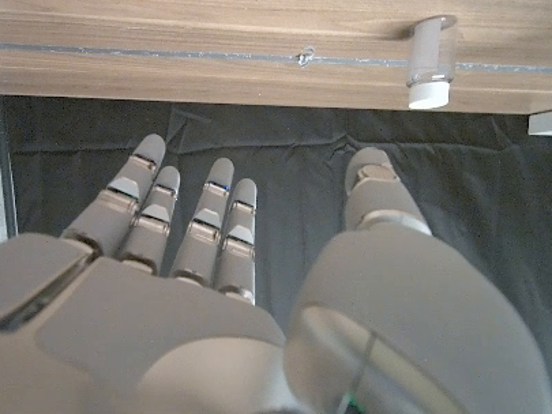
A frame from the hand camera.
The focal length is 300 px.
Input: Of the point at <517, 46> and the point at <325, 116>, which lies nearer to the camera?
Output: point at <517, 46>
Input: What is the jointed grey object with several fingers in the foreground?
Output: It is a robotic hand.
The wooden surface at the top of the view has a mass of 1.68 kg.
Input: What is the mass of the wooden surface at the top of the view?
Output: The mass of the wooden surface is 1.68 kg.
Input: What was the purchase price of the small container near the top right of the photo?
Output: The photo cannot show this.
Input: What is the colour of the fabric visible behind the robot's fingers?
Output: The fabric is black.
